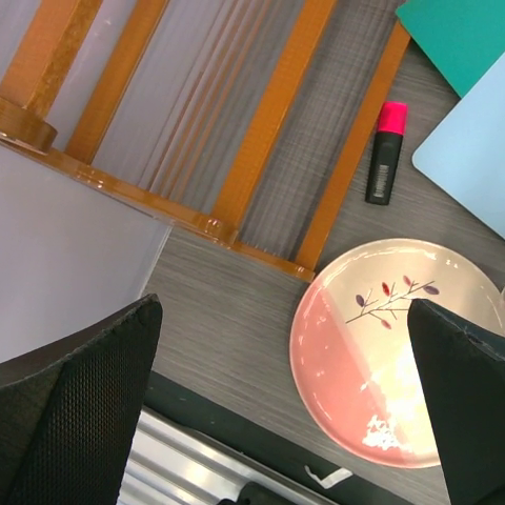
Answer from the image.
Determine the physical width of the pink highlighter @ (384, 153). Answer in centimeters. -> 2.7 centimeters.
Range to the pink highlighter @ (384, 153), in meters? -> 0.414 meters.
